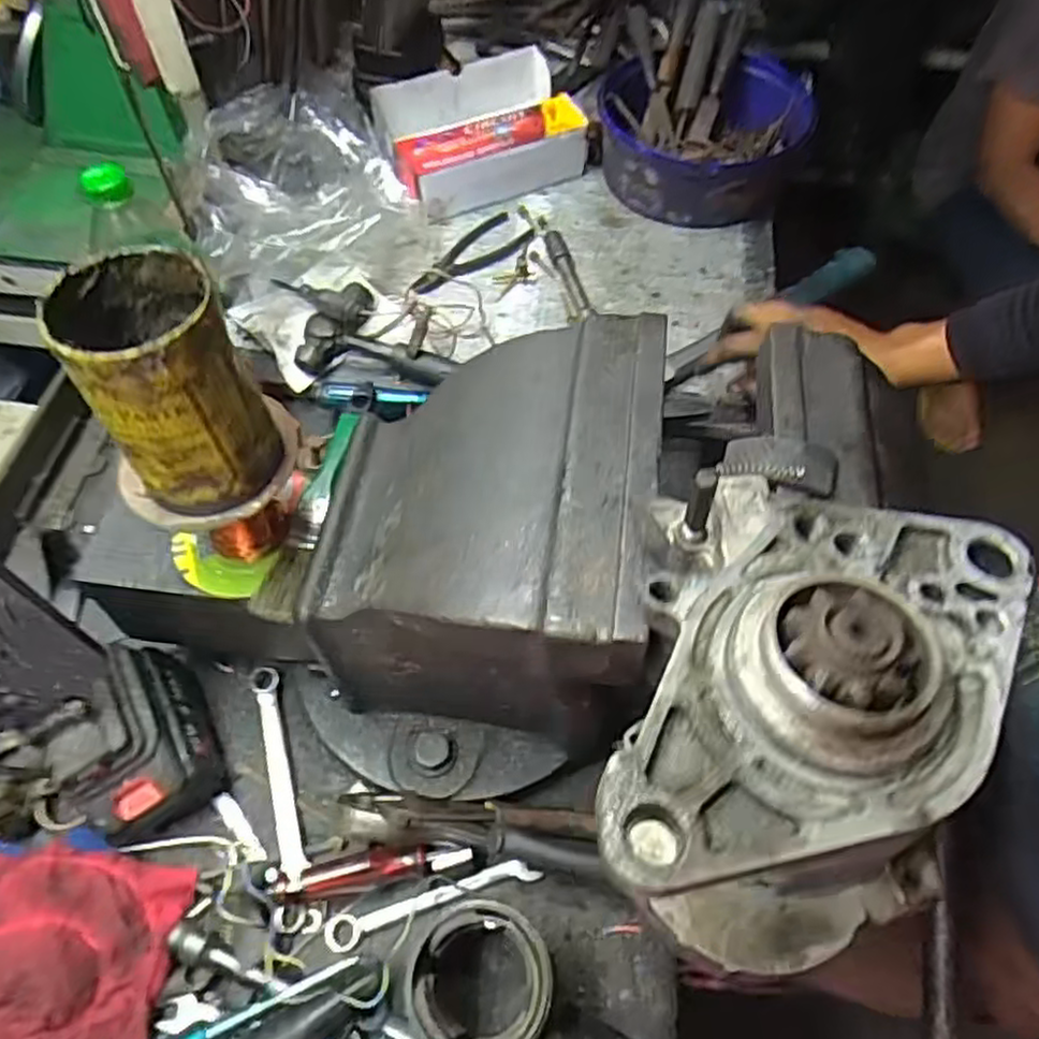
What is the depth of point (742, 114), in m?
0.800
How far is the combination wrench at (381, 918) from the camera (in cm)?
50.5
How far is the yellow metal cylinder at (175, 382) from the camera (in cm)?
38.2
